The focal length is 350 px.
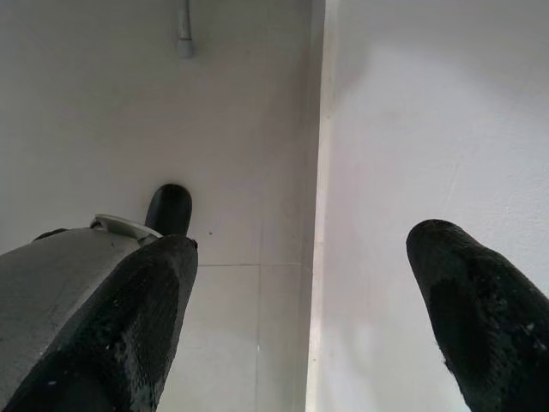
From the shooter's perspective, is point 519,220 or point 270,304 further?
point 270,304

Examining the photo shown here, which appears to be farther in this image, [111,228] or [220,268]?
[220,268]

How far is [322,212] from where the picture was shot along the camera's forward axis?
1.913 ft

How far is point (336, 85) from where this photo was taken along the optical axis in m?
0.531

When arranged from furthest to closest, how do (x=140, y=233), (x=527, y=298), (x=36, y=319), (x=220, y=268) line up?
(x=220, y=268) → (x=140, y=233) → (x=36, y=319) → (x=527, y=298)

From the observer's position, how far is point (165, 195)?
2.014 feet

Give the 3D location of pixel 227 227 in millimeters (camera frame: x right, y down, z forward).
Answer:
(-89, 49, 666)

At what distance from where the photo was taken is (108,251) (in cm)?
19.9

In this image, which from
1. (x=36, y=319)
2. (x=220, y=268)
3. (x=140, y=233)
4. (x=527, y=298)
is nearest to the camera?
(x=527, y=298)

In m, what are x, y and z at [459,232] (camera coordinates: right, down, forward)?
(0.046, 0.007, 0.086)

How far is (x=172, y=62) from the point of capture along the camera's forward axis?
0.597 meters

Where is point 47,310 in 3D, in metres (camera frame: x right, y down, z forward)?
(-0.086, 0.041, 0.131)

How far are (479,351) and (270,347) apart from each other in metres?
0.692

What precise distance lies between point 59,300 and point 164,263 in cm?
8.9

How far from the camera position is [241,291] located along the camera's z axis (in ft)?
2.246

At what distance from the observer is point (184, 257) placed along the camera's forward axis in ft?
0.285

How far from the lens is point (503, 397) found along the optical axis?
63 mm

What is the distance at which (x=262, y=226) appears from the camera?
678 mm

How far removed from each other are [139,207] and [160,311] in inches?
23.82

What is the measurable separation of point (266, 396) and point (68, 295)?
0.676m

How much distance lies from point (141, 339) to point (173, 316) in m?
0.015

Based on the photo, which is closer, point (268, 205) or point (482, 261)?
point (482, 261)
